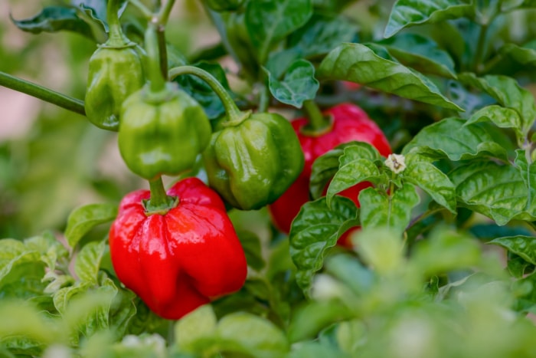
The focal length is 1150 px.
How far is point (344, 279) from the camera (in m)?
0.354
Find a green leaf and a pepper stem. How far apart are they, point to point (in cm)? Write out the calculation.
Green leaf: at (380, 74), depth ≈ 47.7 cm
Pepper stem: at (216, 88), depth ≈ 48.0 cm
Difference in the image plane ≈ 6.9 cm
Depth difference = 48.0 − 47.7 = 0.3 cm
Distance = √(difference in the image plane² + depth difference²) = √(6.9² + 0.3²) = 6.9 cm
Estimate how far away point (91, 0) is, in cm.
50.6
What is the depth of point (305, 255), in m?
0.479
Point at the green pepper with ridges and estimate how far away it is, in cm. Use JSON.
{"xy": [161, 124], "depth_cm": 41.5}
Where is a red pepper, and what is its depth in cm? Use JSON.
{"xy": [321, 145], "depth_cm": 53.4}
